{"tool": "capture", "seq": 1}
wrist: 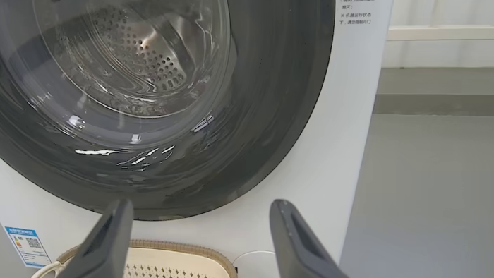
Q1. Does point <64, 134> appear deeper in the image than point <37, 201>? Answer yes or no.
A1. No

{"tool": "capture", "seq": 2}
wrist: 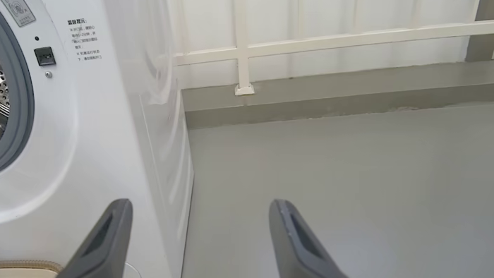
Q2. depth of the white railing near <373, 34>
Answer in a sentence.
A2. In this image, the depth of the white railing near <373, 34> is roughly 49.7 inches.

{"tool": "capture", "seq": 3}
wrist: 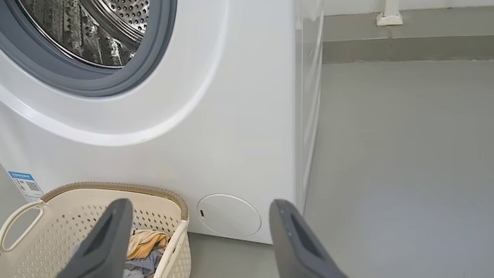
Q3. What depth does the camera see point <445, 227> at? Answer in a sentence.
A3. The camera sees point <445, 227> at a depth of 23.9 inches.

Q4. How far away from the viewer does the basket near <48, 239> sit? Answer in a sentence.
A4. The image puts the basket near <48, 239> at a depth of 21.4 inches.

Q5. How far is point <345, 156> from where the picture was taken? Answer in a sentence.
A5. The depth of point <345, 156> is 30.6 inches.

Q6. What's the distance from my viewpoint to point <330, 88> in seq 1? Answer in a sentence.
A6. The z-distance from the camera to point <330, 88> in seq 1 is 15.3 inches.

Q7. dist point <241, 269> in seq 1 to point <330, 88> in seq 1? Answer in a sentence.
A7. The segment joining point <241, 269> in seq 1 and point <330, 88> in seq 1 has a length of 12.4 inches.

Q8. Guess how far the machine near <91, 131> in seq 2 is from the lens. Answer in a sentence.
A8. Relative to the camera, the machine near <91, 131> in seq 2 sits at a depth of 16.9 inches.

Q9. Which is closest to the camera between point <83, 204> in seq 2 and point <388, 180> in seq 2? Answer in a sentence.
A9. Weighing point <83, 204> in seq 2 against point <388, 180> in seq 2 for camera distance, the nearer is point <83, 204> in seq 2.

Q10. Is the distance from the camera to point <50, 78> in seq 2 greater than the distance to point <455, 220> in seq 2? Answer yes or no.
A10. No

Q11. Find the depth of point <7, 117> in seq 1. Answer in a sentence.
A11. The depth of point <7, 117> in seq 1 is 15.9 inches.

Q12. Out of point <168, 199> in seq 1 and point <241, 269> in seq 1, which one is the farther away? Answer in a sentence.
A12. Given point <168, 199> in seq 1 and point <241, 269> in seq 1, the farther one from the lens is point <241, 269> in seq 1.

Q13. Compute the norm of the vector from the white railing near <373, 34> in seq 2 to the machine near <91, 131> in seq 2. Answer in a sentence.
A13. The real-world distance between the white railing near <373, 34> in seq 2 and the machine near <91, 131> in seq 2 is approximately 42.9 inches.

